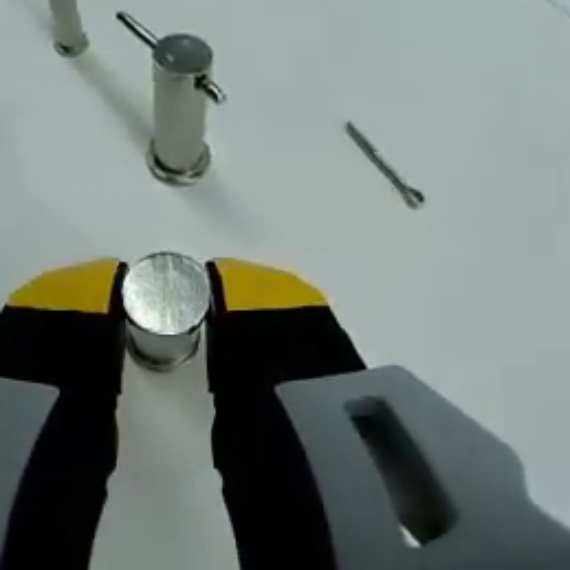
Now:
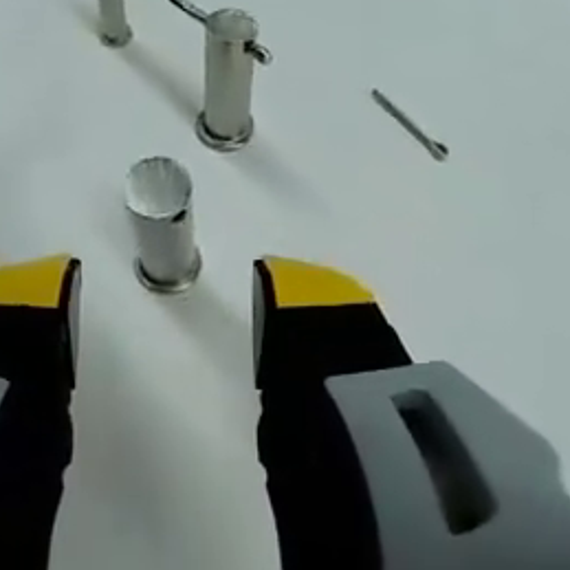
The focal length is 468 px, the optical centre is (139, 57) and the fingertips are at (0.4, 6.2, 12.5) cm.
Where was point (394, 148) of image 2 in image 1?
[365, 191]
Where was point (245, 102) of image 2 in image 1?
[198, 134]
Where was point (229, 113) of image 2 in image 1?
[181, 144]
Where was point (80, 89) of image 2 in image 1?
[28, 101]
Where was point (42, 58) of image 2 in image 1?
out of view
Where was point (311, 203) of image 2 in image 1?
[272, 244]
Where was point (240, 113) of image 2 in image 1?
[194, 145]
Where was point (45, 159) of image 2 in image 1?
out of view
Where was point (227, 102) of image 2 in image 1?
[179, 133]
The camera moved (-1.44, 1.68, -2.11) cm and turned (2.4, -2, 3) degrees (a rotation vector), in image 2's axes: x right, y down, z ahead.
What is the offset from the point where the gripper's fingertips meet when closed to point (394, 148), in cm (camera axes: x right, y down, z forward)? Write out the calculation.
Same point in image 1: (365, 191)
Lens distortion: noticeable, but triangulation still works here
Corrected for the turn = (365, 191) rotated by (-2.4, 2, -3) degrees = (396, 202)
Disparity in y = 202 − 148 = 54 px
Pixels from centre = 202 − 57 = 145 px
Depth = (focal length × move down − pixels from centre × move ahead) / disparity = (468 × 1.68 − 145 × (-2.11)) / 54 = (786.24 − (-305.95)) / 54 = 1092.19 / 54 = 20.2 cm
Right of the camera ≈ 12.5 cm
Down from the camera ≈ 4.5 cm
From the fingertips = (right, down, depth) − fingertips = (12.5, 4.5, 20.2) − (0.4, 6.2, 12.5) = (12.1, -1.7, 7.7) cm
Between the fingers? no
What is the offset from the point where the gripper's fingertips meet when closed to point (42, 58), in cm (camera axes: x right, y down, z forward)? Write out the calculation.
Same point in image 1: out of view, so can't triangulate
Depth ≈ 26.1 cm
Right of the camera = (x − centre x) × depth / focal length = (42 − 139) × 26.1 / 468 = -5.4 cm
Down from the camera = (y − centre y) × depth / focal length = (58 − 57) × 26.1 / 468 = 0.1 cm
From the fingertips = (right, down, depth) − fingertips = (-5.4, 0.1, 26.1) − (0.4, 6.2, 12.5) = (-5.8, -6.1, 13.6) cm
Between the fingers? no
